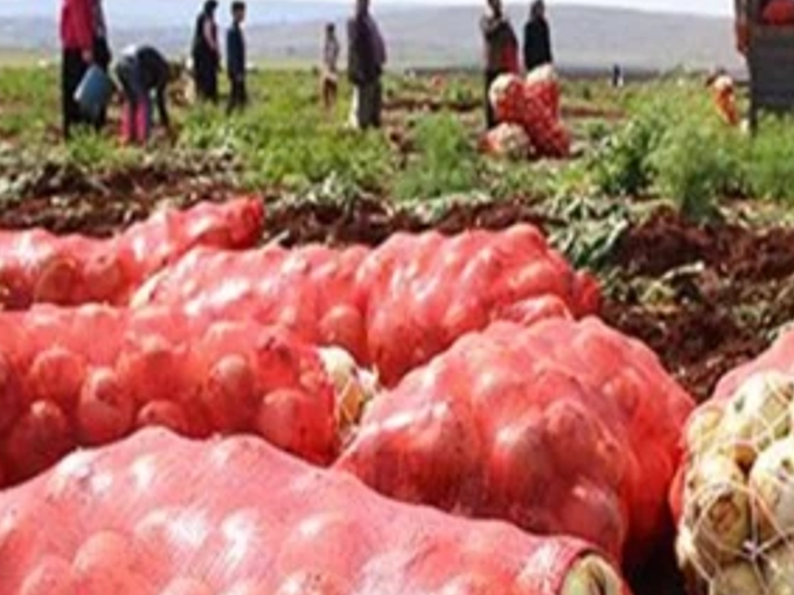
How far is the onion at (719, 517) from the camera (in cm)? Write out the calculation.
Edge pixels: (712, 448), (712, 571)
Real size ~ 21.9 cm
Size in the image = 571 - 448 = 123 px
Focal length ~ 2050 px
Distance = focal length * real size / size in the image = 2050 * 21.9 / 123 = 365.0 cm
